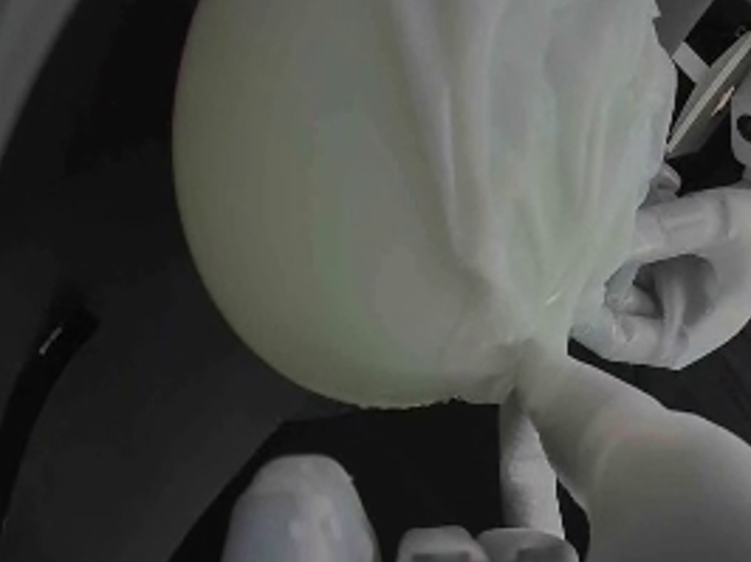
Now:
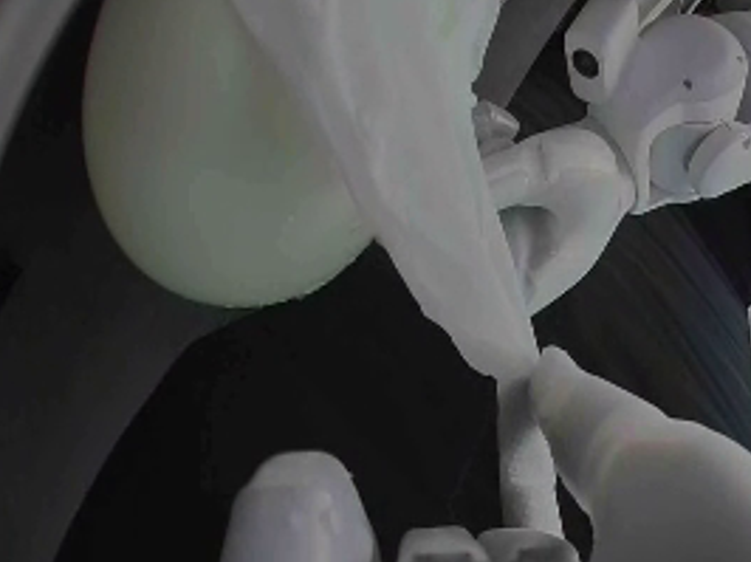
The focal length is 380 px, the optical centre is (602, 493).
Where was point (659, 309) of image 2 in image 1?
[729, 378]
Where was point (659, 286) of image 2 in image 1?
[728, 355]
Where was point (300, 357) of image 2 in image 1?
[385, 424]
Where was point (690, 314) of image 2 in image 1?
out of view
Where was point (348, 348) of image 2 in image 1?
[433, 419]
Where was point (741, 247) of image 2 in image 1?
out of view
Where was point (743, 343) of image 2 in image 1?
out of view
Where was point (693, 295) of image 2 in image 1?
out of view
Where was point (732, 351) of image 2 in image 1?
out of view
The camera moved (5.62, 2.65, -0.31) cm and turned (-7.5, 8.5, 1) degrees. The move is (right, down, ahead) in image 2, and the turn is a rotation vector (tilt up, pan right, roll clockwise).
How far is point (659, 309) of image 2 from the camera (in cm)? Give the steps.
In image 1: (729, 378)
Lens distortion: too large to triangulate
Estimated depth ≈ 146.8 cm
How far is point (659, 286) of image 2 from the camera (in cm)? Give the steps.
In image 1: (728, 355)
Lens distortion: too large to triangulate
Estimated depth ≈ 153.0 cm
